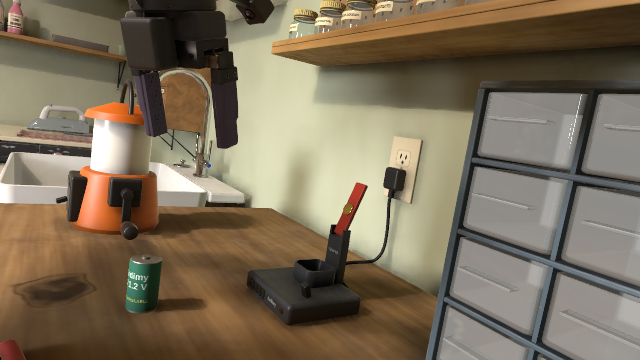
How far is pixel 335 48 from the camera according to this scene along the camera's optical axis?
2.453ft

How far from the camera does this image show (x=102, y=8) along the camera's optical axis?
95.57 inches

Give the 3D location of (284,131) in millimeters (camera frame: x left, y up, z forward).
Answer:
(97, 132, 1129)

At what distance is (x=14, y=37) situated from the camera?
2.046 m

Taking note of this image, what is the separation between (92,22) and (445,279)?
266.4 centimetres

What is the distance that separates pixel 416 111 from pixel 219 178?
3.121ft

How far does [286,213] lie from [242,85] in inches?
20.68

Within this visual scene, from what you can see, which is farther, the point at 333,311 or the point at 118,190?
the point at 118,190

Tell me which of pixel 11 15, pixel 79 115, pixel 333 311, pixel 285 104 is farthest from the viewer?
pixel 79 115

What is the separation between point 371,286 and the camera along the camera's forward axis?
64.5 centimetres

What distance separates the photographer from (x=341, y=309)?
0.515m

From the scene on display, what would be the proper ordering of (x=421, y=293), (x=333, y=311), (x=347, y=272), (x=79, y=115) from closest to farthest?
(x=333, y=311) < (x=421, y=293) < (x=347, y=272) < (x=79, y=115)

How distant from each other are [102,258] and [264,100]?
2.462ft

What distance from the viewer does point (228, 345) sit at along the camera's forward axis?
16.54 inches

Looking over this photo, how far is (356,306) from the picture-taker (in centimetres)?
52.8

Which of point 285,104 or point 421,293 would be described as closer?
point 421,293

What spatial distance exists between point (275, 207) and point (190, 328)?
2.332 feet

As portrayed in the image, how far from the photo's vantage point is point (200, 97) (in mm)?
1617

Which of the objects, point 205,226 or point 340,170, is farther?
point 340,170

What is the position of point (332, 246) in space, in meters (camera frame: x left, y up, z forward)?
(-0.017, -0.091, 0.569)

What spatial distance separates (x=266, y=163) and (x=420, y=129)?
0.586 m

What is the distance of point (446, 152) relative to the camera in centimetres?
67.7

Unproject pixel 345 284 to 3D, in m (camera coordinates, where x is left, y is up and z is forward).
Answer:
(-0.038, -0.156, 0.618)
